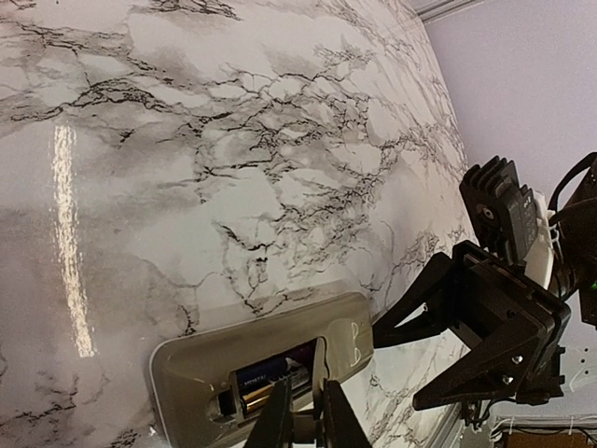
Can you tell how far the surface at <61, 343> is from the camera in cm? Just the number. 8.0
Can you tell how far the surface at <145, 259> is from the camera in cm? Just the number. 11.0
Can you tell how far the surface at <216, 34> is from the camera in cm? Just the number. 15.0
